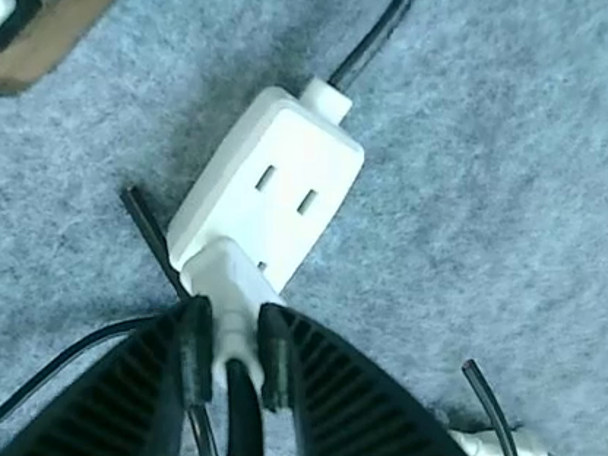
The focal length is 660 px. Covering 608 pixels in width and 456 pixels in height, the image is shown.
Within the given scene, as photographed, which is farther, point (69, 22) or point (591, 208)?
point (591, 208)

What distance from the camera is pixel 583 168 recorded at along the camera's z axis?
0.695ft

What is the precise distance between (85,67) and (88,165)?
0.079 ft

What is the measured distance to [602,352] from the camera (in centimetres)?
24.9

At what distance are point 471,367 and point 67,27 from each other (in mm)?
162

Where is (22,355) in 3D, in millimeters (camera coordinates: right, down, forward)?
(-74, 34, 175)

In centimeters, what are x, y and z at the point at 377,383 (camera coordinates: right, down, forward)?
(1.1, 2.3, 10.1)

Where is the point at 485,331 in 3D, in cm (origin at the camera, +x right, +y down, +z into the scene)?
(6.1, 3.4, 22.6)

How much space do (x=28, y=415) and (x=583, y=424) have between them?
0.20m

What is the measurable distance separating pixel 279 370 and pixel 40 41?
0.09m

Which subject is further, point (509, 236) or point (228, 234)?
point (509, 236)

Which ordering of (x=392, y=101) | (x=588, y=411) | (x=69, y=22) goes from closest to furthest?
(x=69, y=22) < (x=392, y=101) < (x=588, y=411)

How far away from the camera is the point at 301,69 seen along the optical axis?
6.61 inches

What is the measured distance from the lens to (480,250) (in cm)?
21.1

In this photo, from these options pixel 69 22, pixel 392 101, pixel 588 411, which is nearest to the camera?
pixel 69 22

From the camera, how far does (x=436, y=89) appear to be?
0.18 m

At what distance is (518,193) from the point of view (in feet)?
0.68

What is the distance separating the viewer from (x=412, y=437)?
0.299 feet

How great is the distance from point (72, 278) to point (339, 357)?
9.1cm

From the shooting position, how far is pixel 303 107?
6.19 inches

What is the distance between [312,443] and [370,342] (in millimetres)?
120

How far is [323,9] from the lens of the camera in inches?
6.43
